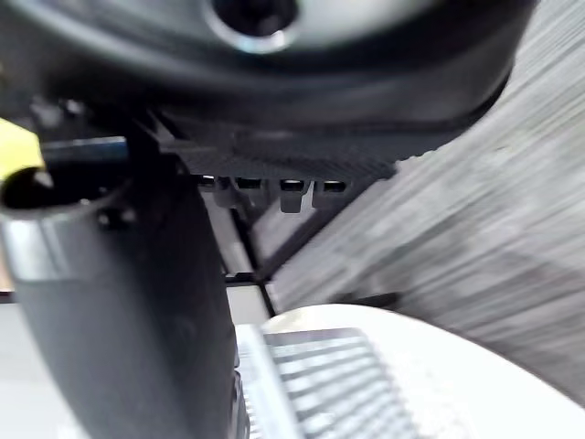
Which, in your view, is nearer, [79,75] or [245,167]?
[79,75]

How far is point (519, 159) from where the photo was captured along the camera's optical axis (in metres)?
0.284

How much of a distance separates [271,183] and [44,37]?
0.194ft

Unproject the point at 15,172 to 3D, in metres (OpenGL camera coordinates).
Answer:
(-0.048, 0.009, -0.046)

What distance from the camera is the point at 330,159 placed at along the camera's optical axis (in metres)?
0.068

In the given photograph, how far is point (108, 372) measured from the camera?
0.165ft

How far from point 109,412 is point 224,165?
5.6 centimetres

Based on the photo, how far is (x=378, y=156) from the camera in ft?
0.224

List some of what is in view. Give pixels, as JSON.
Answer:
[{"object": "basket", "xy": [338, 384]}]

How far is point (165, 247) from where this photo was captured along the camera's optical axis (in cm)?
5.1

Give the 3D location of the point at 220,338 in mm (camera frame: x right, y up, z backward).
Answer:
(-19, -29, -69)

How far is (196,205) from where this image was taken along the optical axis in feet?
0.199

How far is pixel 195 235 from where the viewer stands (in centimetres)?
6.0

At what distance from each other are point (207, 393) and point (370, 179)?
75mm

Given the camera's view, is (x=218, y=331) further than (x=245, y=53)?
Yes

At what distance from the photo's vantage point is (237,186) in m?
0.093

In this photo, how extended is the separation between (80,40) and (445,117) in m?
0.068
